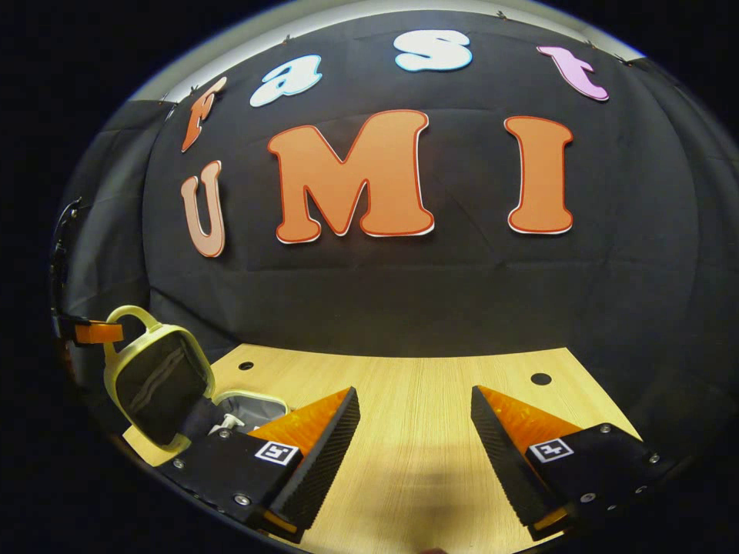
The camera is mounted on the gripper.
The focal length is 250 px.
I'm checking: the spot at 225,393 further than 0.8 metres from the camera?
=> no
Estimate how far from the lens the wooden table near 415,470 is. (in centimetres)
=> ~27.3 centimetres
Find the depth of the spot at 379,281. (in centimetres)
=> ~53.4 centimetres
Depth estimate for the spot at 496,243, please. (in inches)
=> ~17.5 inches
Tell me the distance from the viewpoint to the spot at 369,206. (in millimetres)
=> ~471 millimetres
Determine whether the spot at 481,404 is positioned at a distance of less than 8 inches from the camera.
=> yes
